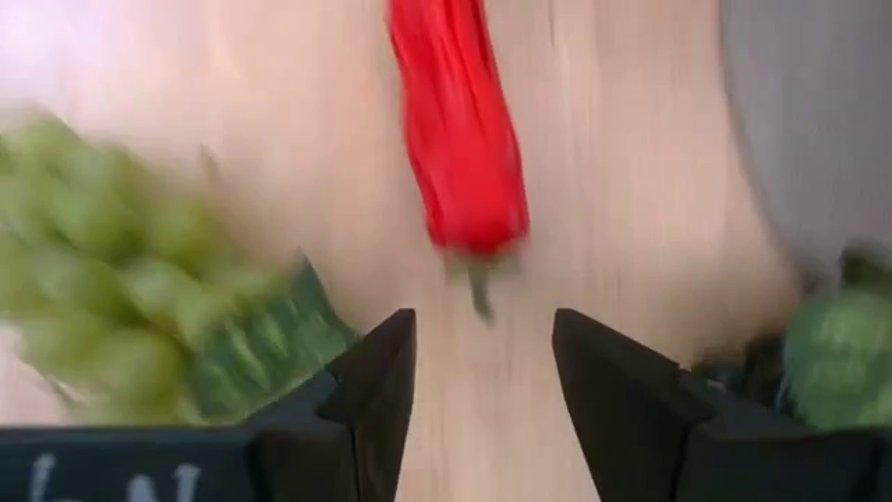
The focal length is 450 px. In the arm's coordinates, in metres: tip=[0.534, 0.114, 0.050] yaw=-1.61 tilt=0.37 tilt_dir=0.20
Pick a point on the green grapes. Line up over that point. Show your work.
Green grapes: pixel (113, 292)
Where the gripper would land: (487, 303)
Error right in the picture ≈ -0.101 m
Error up in the picture ≈ 0.007 m
Picture right, in the arm's axes = (cos(yaw), sin(yaw)) = (cos(-1.61), sin(-1.61)) = (-0.039, -0.999)
Picture up, in the arm's axes = (-sin(yaw), cos(yaw)) = (0.999, -0.039)
Move = error right · picture right + error up · picture up = -0.101 · (-0.039, -0.999) + 0.007 · (0.999, -0.039) = (0.011, 0.101) m
Target = tip + move = (0.534, 0.114) + (0.011, 0.101) = (0.545, 0.215) m
Length of the move = √(0.011² + 0.101²) = 0.102 m
Lined up before the move (within 0.02 m)? 0.102 ≥ 0.02, so no
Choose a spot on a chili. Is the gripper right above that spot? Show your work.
Chili: pixel (457, 126)
Where the gripper would land: (487, 303)
Error right in the picture ≈ -0.009 m
Error up in the picture ≈ 0.055 m
Picture right, in the arm's axes = (cos(yaw), sin(yaw)) = (cos(-1.61), sin(-1.61)) = (-0.039, -0.999)
Picture up, in the arm's axes = (-sin(yaw), cos(yaw)) = (0.999, -0.039)
Move = error right · picture right + error up · picture up = -0.009 · (-0.039, -0.999) + 0.055 · (0.999, -0.039) = (0.055, 0.007) m
Target = tip + move = (0.534, 0.114) + (0.055, 0.007) = (0.589, 0.121) m
Length of the move = √(0.055² + 0.007²) = 0.055 m
Lined up (within 0.02 m)? 0.055 ≥ 0.02, so no
